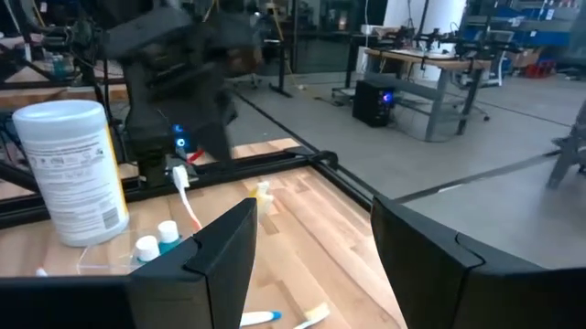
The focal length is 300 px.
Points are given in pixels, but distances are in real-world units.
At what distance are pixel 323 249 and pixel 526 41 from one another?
6391 mm

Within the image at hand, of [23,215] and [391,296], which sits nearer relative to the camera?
[391,296]

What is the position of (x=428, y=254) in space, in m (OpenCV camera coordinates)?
(0.035, 0.024, 0.076)

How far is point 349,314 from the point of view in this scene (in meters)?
0.38

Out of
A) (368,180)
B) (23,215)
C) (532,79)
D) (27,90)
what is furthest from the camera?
(532,79)

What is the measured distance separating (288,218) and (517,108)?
4.89 metres

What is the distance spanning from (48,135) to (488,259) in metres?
0.49

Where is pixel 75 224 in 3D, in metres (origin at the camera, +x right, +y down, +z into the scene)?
(-0.329, 0.097, 0.449)

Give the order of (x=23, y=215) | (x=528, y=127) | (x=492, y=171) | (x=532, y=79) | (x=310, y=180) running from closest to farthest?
(x=23, y=215)
(x=310, y=180)
(x=492, y=171)
(x=528, y=127)
(x=532, y=79)

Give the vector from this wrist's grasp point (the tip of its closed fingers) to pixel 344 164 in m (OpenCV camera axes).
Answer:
(0.473, 0.016, 2.595)

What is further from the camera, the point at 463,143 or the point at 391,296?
the point at 463,143

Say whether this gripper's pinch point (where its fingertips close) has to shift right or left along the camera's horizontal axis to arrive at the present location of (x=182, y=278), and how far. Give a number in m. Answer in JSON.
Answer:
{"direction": "left", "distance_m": 0.031}

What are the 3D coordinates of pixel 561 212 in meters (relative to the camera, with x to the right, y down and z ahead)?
(1.950, 0.372, 2.121)

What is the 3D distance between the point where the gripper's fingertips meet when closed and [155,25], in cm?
16.6

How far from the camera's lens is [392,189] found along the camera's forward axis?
233.3 cm

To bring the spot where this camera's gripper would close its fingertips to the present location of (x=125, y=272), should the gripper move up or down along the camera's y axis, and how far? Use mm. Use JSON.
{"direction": "down", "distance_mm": 145}

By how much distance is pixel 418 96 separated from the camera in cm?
334.9

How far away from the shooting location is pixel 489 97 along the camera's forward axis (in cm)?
461.6

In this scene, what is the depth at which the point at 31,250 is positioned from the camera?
0.46 m

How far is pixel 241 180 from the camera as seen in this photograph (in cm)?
68.2

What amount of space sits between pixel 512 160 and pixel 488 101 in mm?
1989

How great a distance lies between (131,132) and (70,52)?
1090 millimetres

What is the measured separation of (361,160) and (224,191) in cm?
230.3

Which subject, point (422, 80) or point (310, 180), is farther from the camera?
point (422, 80)

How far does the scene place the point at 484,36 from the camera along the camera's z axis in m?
3.25

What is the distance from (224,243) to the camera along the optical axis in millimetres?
71

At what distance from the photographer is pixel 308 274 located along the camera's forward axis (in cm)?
44.3
